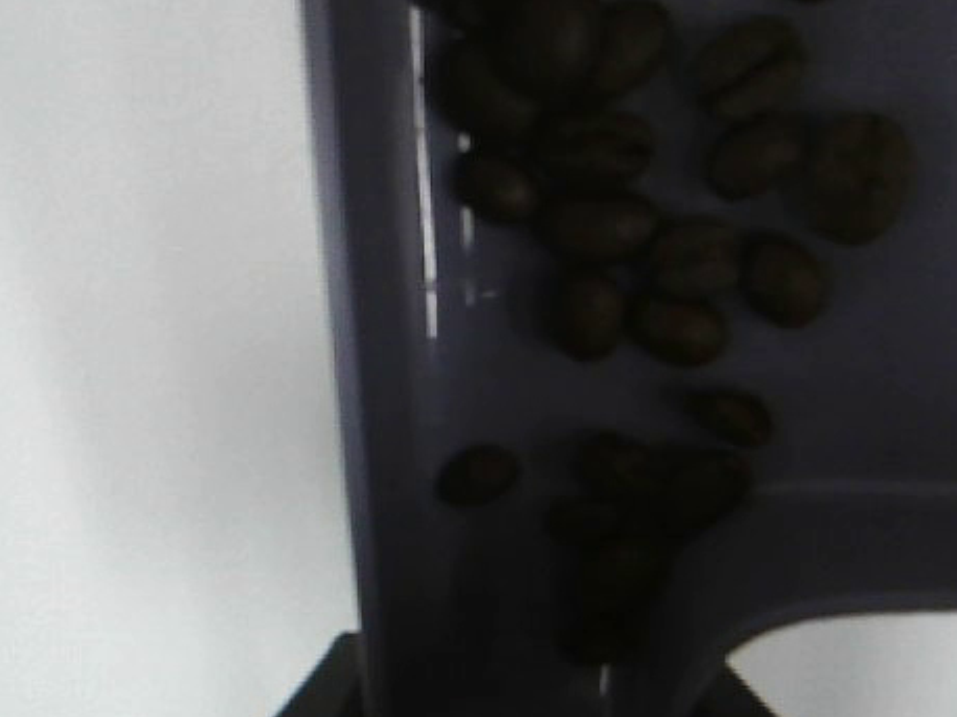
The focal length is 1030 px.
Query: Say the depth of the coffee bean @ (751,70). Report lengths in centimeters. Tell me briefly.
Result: The z-distance from the camera to the coffee bean @ (751,70) is 11.1 cm.
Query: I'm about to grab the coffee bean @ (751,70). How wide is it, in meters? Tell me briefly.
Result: A gripper closing on the coffee bean @ (751,70) needs an opening of about 0.012 m.
